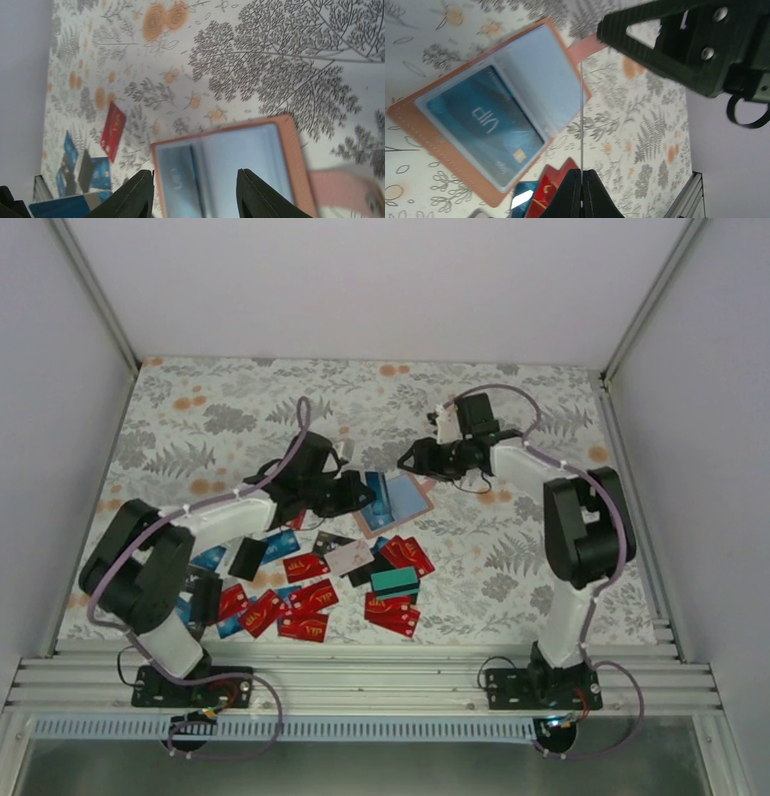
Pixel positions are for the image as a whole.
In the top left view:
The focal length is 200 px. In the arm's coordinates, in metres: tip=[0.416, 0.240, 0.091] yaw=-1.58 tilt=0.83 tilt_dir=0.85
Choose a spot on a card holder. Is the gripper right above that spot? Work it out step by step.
Card holder: at (235, 163)
Going straight down, the gripper lands at: (259, 158)
Error right in the picture ≈ -0.018 m
Error up in the picture ≈ -0.006 m
Picture right, in the arm's axes = (cos(yaw), sin(yaw)) = (cos(-1.58), sin(-1.58)) = (-0.009, -1.000)
Picture up, in the arm's axes = (-sin(yaw), cos(yaw)) = (1.000, -0.009)
Move = error right × picture right + error up × picture up = -0.018 × (-0.009, -1.000) + (-0.006) × (1.000, -0.009) = (-0.006, 0.018) m
Target = tip + move = (0.416, 0.240) + (-0.006, 0.018) = (0.410, 0.258) m
Distance to move = √((-0.006)² + 0.018²) = 0.019 m
Lined up (within 0.02 m)? 0.019 < 0.02, so yes
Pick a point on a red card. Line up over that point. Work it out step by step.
Red card: at (112, 129)
Going straight down, the gripper lands at: (259, 158)
Error right in the picture ≈ -0.234 m
Error up in the picture ≈ 0.018 m
Picture right, in the arm's axes = (cos(yaw), sin(yaw)) = (cos(-1.58), sin(-1.58)) = (-0.009, -1.000)
Picture up, in the arm's axes = (-sin(yaw), cos(yaw)) = (1.000, -0.009)
Move = error right × picture right + error up × picture up = -0.234 × (-0.009, -1.000) + 0.018 × (1.000, -0.009) = (0.020, 0.234) m
Target = tip + move = (0.416, 0.240) + (0.020, 0.234) = (0.436, 0.474) m
Distance to move = √(0.020² + 0.234²) = 0.235 m
Lined up to begin with (within 0.02 m)? 0.235 ≥ 0.02, so no
